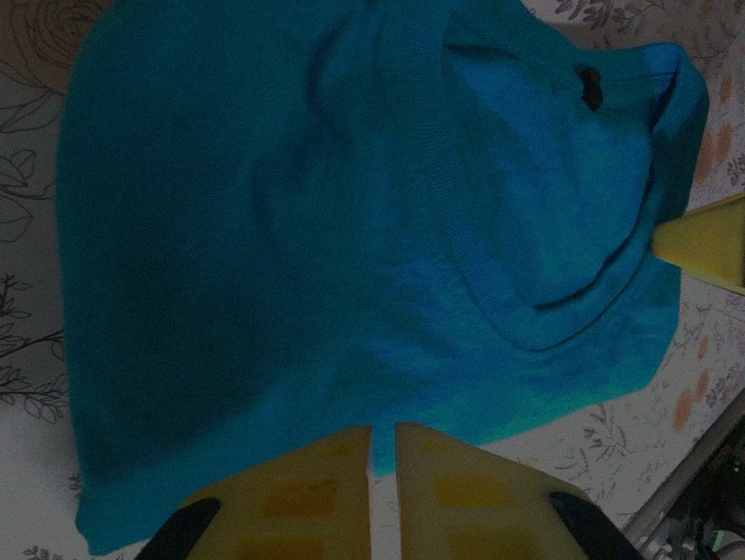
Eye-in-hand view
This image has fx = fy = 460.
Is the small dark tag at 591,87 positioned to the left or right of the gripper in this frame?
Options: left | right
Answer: right
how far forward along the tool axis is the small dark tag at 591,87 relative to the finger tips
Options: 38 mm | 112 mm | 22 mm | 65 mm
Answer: 112 mm
